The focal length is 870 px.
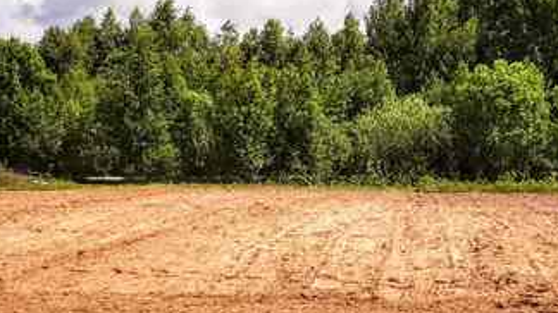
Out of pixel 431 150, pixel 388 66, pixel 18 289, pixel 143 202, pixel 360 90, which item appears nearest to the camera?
pixel 18 289

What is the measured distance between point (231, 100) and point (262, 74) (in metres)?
3.28

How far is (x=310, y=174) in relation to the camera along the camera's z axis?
123 feet

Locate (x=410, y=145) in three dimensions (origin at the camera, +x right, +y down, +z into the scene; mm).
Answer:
(5902, -500, 38514)

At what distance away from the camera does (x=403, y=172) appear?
1483 inches

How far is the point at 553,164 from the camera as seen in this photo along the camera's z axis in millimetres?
36423

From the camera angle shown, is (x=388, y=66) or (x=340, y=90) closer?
(x=340, y=90)

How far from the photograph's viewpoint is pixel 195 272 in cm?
1221

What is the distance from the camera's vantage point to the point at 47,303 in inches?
395

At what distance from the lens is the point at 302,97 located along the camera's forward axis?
38555 mm

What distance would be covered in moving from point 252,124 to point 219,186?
4.13 m

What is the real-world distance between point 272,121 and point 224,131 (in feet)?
7.69

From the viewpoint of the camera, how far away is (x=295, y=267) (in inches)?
495

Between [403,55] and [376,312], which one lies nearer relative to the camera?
[376,312]

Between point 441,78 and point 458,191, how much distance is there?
2488 centimetres

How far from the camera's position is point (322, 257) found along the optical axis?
13.7 metres

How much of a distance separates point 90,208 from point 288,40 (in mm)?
39342

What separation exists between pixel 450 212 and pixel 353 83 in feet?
80.6

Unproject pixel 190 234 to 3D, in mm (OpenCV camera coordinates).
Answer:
(-1696, 1502, 16854)

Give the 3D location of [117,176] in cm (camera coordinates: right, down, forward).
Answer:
(-752, 91, 4116)

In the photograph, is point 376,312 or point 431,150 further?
point 431,150

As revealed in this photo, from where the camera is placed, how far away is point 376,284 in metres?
11.1

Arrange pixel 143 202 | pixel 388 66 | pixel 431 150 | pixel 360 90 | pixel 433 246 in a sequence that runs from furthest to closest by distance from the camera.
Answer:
pixel 388 66, pixel 360 90, pixel 431 150, pixel 143 202, pixel 433 246
